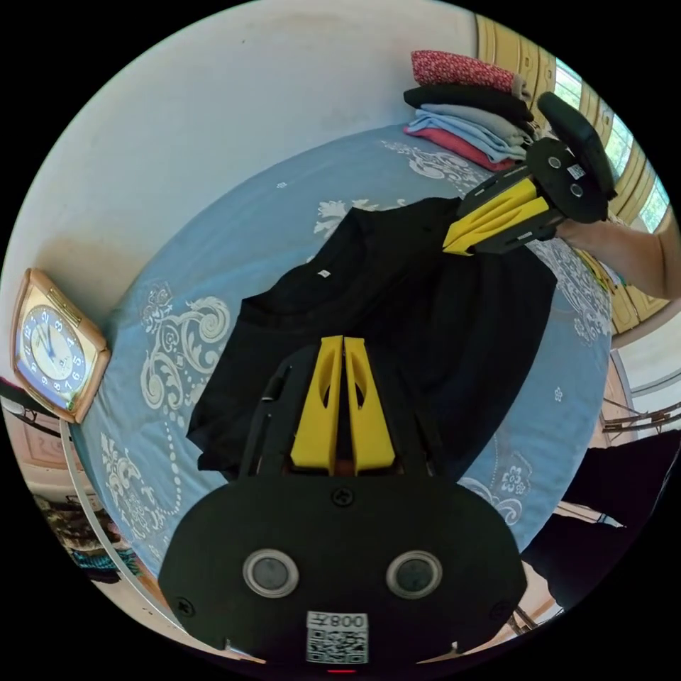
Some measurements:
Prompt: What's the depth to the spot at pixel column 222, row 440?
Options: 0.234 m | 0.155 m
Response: 0.234 m

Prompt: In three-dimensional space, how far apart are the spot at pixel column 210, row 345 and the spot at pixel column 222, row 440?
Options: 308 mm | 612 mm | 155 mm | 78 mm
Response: 155 mm

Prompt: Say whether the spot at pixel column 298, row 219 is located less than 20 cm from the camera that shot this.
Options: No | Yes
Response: No

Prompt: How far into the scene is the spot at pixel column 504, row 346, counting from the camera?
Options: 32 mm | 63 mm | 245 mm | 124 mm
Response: 245 mm

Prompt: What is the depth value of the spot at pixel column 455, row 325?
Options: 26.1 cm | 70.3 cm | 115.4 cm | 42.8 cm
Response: 26.1 cm

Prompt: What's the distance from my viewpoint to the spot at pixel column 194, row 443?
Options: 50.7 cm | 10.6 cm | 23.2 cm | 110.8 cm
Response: 23.2 cm

